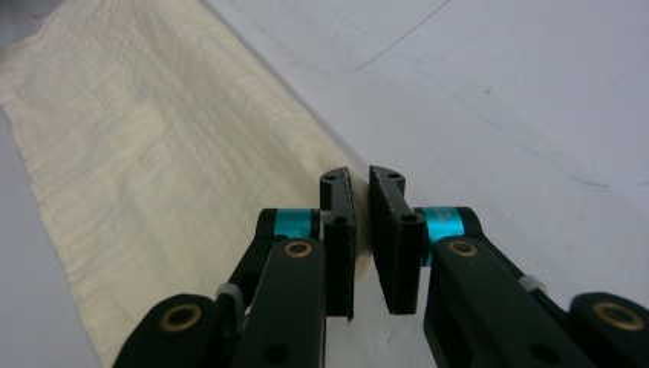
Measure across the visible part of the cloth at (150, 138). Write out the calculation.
Actual span ≈ 14.8 cm
Opposite edges: (45, 224), (252, 56)
Span in the image = √((252 − 45)² + (224 − 56)²) = 267 px
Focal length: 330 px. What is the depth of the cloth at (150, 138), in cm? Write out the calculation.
Depth = focal length × actual span / span in the image = 330 × 14.8 / 267 = 18.3 cm
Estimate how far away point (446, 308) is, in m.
0.07
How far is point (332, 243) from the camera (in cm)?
7.7
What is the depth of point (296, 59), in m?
0.19
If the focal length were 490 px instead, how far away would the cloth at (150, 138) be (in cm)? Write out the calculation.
Depth = focal length × actual span / span in the image = 490 × 14.8 / 267 = 27.2 cm
